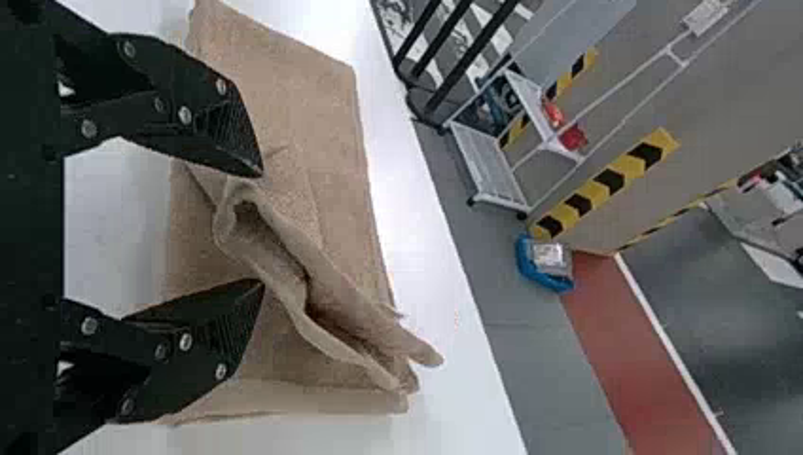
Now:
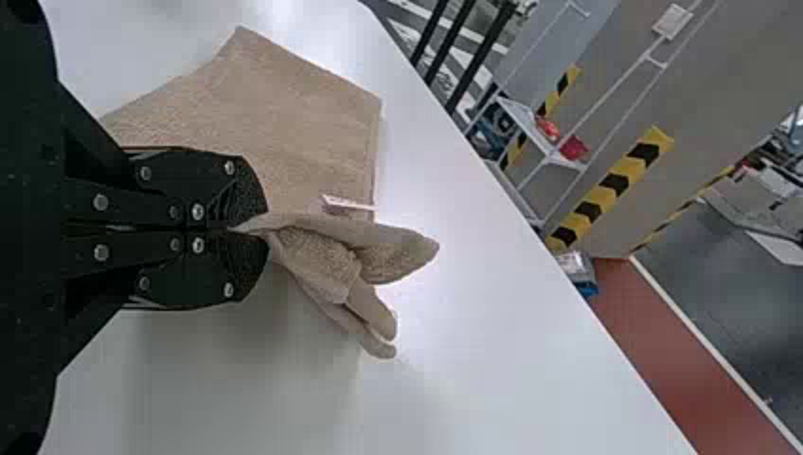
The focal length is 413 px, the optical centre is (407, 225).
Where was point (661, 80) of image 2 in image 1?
[678, 79]
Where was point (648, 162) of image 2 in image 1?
[649, 163]
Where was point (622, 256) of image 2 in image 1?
[606, 253]
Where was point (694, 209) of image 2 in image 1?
[693, 213]
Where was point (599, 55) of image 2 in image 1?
[621, 41]
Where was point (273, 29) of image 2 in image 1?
out of view
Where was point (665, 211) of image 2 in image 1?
[658, 216]
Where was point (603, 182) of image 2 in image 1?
[598, 178]
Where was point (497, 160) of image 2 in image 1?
[497, 136]
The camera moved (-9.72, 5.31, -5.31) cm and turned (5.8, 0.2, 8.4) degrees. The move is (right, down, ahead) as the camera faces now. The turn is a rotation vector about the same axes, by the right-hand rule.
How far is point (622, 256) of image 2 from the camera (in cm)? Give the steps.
Match in image 1: (606, 253)
Lens distortion: small
Without the rotation = (606, 253) rotated by (-5.8, -0.2, -8.4) degrees = (611, 266)
Parallax in x = 611 - 622 = -11 px
Pixels from centre = 611 - 407 = 204 px
Depth = (focal length * move right - pixels from centre * move ahead) / parallax = (413 * (-9.72) - 204 * (-5.31)) / (-11) = (-4014.36 - (-1083.24)) / (-11) = -2931.12 / (-11) = 266.5 cm
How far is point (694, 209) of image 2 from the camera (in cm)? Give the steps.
Match in image 1: (693, 213)
Lens distortion: small
Without the rotation = (693, 213) rotated by (-5.8, -0.2, -8.4) degrees = (688, 213)
Parallax in x = 688 - 694 = -6 px, too small to triangulate
Depth by eye ~ 492.0 cm
